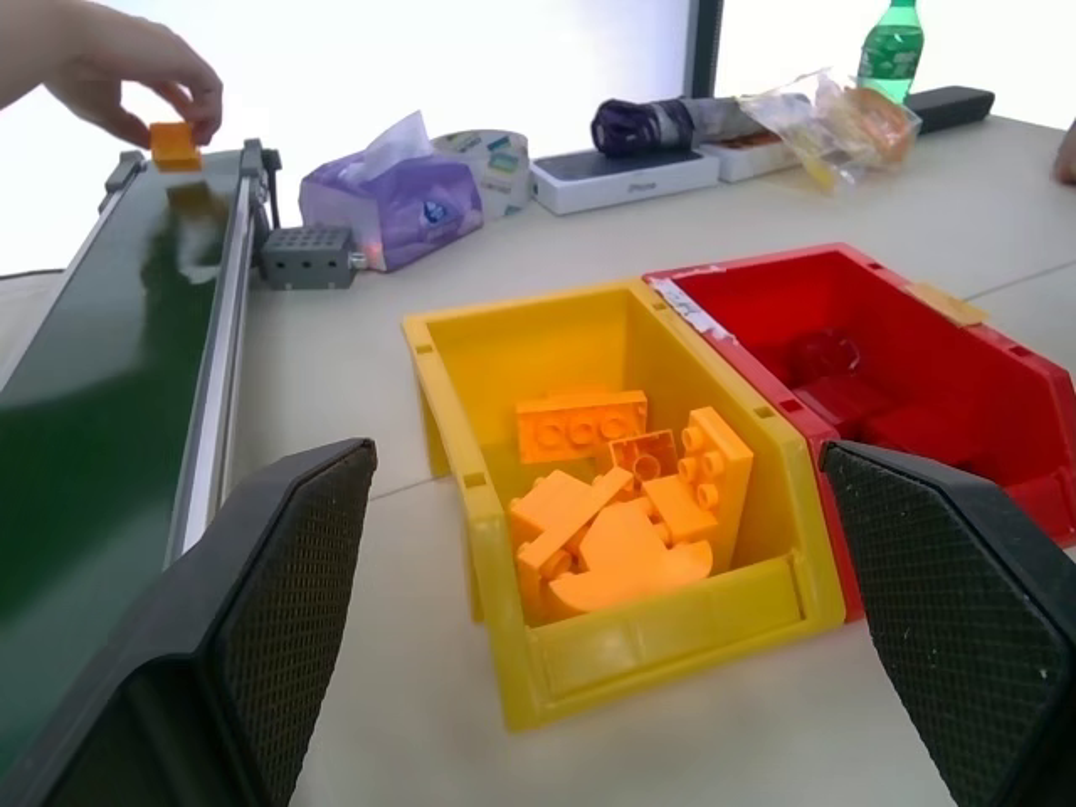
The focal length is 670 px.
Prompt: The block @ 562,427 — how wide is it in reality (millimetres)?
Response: around 31 millimetres

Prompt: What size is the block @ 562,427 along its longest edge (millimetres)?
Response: around 63 millimetres

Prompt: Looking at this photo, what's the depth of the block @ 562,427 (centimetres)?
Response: around 32.5 centimetres

